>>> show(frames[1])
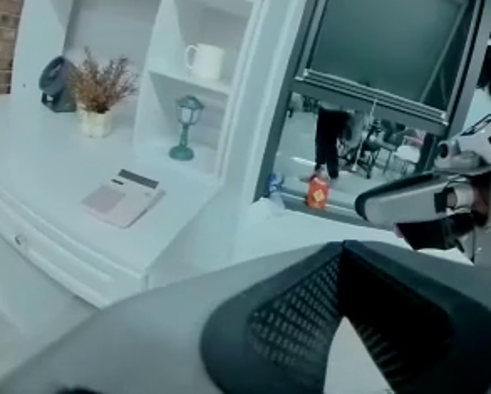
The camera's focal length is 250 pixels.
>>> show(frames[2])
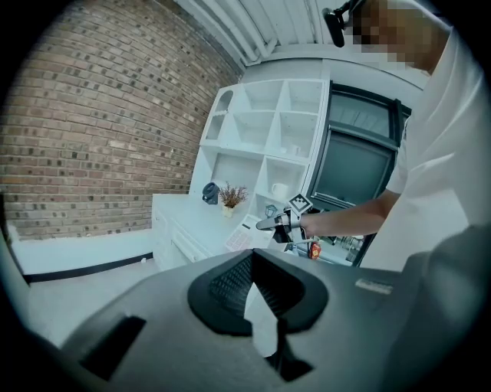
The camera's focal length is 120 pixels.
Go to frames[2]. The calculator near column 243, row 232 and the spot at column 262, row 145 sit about 34.6 inches from each other.
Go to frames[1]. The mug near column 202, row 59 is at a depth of 26.3 inches.
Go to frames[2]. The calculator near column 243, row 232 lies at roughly 14.6 inches from the camera.
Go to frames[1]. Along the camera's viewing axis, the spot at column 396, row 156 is 51.9 inches out.
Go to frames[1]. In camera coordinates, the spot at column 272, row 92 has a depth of 38.3 inches.
